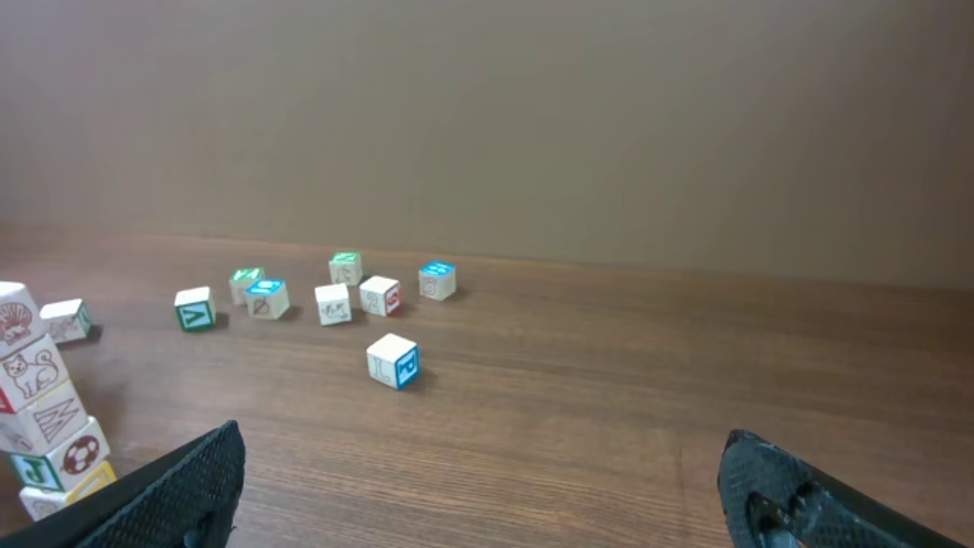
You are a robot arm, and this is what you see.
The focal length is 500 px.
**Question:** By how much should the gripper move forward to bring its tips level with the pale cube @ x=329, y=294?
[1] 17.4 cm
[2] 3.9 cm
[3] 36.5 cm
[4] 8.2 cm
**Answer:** [3]

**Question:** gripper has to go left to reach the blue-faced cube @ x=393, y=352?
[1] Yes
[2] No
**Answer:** [1]

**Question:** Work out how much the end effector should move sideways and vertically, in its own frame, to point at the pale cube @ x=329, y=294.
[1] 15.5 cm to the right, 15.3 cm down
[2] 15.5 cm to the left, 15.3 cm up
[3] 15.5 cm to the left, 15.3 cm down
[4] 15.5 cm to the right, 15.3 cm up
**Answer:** [3]

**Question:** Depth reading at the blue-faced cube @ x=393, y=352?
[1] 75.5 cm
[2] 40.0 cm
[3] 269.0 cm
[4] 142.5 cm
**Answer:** [2]

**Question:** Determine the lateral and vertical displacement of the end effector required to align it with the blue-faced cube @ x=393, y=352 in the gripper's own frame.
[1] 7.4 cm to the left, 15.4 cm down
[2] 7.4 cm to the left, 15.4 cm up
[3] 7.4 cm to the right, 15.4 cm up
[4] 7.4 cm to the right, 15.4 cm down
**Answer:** [1]

